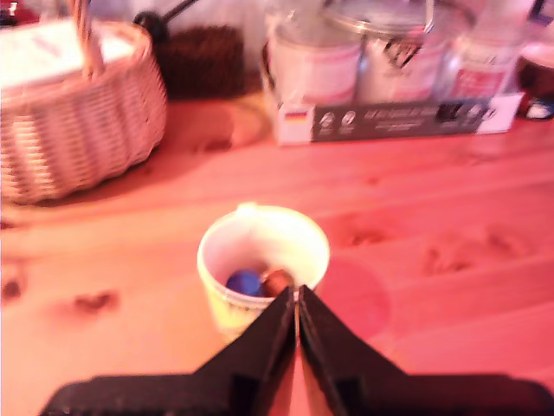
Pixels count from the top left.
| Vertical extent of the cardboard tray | 50 millimetres |
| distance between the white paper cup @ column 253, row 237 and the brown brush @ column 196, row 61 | 348 millimetres |
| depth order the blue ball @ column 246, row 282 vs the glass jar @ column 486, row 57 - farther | The glass jar |
